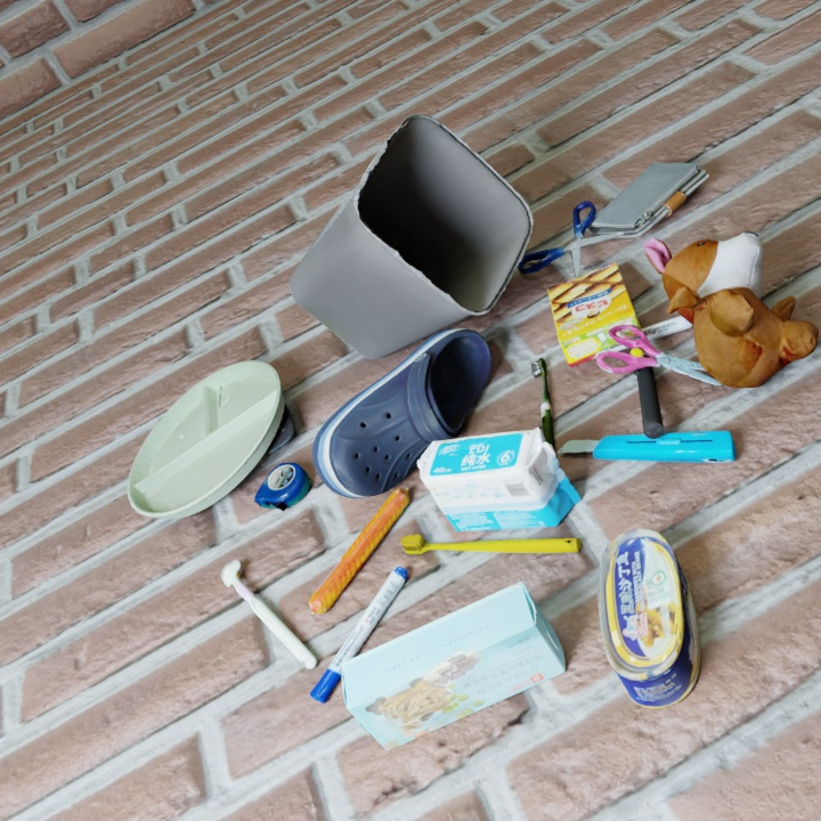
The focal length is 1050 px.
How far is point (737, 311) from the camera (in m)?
0.98
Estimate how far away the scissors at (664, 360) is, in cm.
107.1
